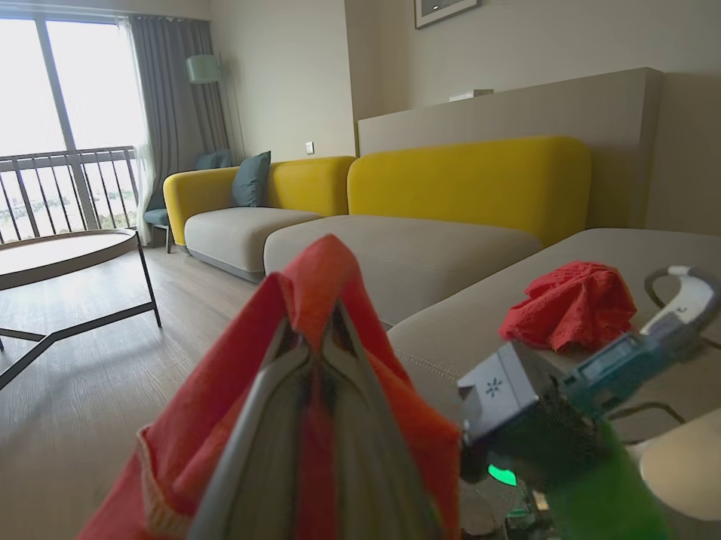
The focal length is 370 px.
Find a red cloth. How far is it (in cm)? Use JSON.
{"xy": [575, 311], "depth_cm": 49.1}
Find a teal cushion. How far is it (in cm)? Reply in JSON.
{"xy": [250, 183], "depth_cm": 264.0}
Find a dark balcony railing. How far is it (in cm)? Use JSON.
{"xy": [9, 198], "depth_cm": 291.6}
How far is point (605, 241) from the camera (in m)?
0.974
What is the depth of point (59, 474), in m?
0.887
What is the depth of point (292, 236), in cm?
165.6
